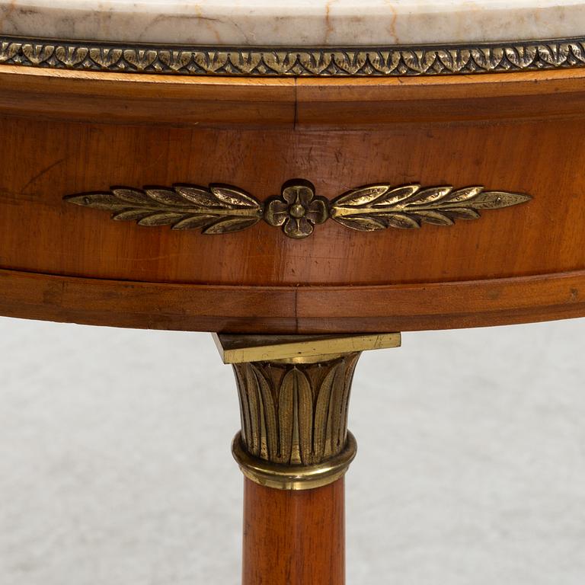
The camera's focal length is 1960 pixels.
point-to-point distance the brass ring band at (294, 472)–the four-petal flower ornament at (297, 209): 0.17 m
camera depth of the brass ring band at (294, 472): 0.78 m
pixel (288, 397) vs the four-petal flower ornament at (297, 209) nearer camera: The four-petal flower ornament at (297, 209)
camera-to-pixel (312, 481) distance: 0.79 m
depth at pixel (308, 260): 0.65 m
